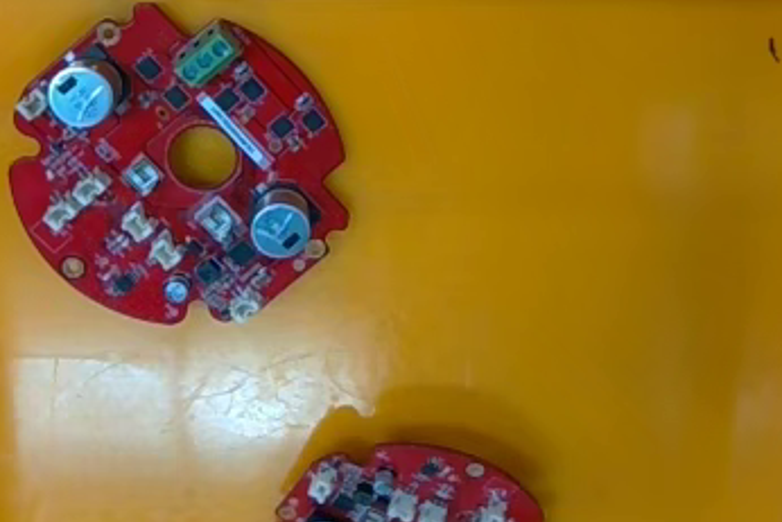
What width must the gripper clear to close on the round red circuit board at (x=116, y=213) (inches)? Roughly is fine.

4 inches.

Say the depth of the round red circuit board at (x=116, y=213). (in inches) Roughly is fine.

10 inches.

